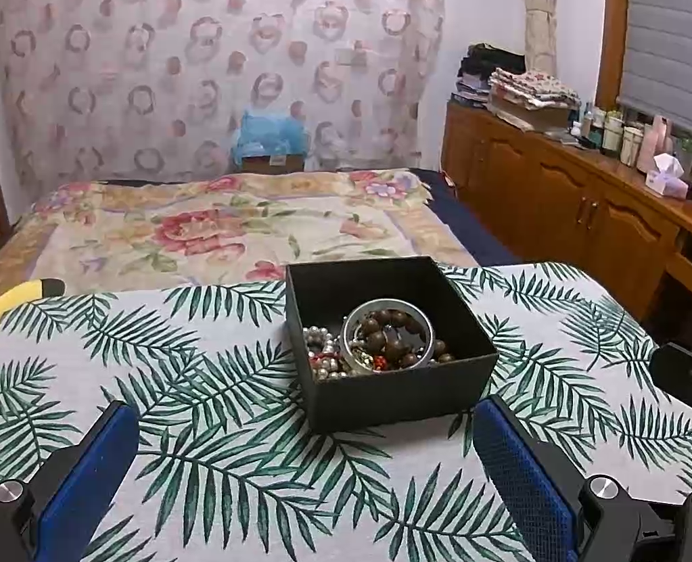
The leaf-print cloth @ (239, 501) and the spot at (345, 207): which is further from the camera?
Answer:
spot at (345, 207)
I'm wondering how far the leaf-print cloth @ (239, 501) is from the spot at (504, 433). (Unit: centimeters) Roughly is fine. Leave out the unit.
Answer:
19
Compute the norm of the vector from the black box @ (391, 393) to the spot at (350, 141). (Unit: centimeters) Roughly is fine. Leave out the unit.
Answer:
203
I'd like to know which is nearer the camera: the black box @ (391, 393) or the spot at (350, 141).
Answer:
black box @ (391, 393)
